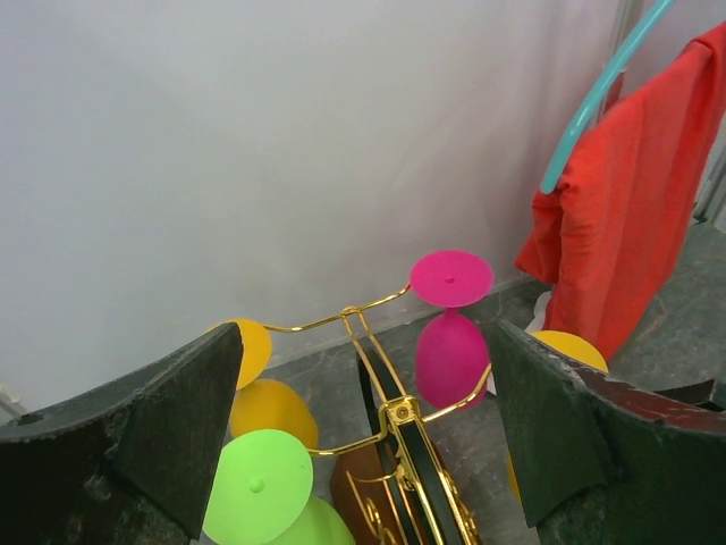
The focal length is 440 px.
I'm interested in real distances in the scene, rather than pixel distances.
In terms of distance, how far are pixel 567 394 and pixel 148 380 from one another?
0.286ft

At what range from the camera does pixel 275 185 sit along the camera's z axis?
1.645 feet

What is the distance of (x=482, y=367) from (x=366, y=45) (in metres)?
0.344

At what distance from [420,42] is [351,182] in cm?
16.7

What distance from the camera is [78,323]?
551mm

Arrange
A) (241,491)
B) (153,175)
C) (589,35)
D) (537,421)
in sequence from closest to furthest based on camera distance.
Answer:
(537,421) < (241,491) < (153,175) < (589,35)

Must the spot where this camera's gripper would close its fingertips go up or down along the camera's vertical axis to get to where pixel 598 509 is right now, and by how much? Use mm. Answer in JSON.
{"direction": "down", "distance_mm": 23}

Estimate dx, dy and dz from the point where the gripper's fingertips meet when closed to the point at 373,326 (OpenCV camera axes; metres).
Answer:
(0.008, 0.067, 0.549)

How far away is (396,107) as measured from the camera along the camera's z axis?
483mm

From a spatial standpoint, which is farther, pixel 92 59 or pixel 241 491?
pixel 92 59

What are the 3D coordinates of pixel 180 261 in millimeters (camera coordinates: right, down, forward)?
(-228, -12, 532)

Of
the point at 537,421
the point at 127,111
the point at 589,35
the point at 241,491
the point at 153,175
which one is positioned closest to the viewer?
the point at 537,421

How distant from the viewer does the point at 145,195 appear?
467 mm

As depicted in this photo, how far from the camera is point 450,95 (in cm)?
49.4

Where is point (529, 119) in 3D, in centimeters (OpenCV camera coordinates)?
(19.7, -18.8, 54.6)

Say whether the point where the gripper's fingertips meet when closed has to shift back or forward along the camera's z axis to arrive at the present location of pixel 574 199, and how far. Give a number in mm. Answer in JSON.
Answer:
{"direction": "forward", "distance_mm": 203}

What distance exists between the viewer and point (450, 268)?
41.3cm

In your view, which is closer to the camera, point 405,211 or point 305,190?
point 305,190

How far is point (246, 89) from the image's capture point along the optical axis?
428 mm

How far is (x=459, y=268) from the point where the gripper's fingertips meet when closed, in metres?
0.276

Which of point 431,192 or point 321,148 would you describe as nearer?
point 321,148

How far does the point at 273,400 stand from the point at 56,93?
1.113 feet

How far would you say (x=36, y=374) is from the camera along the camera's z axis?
0.589 meters

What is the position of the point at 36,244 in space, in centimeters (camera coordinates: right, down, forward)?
(-35.9, -2.9, 47.1)

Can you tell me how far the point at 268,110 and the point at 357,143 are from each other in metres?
0.105

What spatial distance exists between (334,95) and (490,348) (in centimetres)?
38.2

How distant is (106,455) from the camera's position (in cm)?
7.2
